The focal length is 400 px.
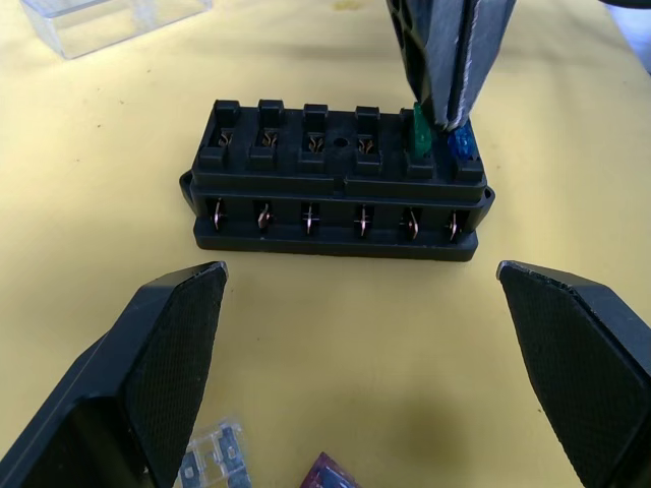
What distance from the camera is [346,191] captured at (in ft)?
0.404

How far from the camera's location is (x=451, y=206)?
0.123 meters

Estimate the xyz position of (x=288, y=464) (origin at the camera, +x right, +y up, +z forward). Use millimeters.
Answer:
(-9, -55, 98)

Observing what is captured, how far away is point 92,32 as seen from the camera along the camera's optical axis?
0.681 feet

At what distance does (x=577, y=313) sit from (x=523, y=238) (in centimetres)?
8.1

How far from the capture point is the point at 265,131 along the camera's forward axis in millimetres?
135

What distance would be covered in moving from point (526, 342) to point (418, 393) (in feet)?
0.115

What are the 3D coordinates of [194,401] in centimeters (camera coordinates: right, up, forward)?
(-2.7, -3.3, 8.2)

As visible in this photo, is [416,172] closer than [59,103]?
Yes

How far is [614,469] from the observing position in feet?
0.198

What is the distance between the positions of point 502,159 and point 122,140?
0.163 m

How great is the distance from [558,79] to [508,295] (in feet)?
0.568

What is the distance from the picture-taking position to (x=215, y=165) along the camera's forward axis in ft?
0.397

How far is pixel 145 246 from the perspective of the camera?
0.451 ft

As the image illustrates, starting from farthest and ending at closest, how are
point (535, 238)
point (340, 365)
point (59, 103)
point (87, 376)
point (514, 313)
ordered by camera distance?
point (59, 103)
point (535, 238)
point (340, 365)
point (514, 313)
point (87, 376)

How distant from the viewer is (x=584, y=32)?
0.800ft

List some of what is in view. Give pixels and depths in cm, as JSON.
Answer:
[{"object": "black fuse box", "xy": [336, 182], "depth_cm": 12.4}]

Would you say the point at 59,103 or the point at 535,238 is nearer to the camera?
the point at 535,238
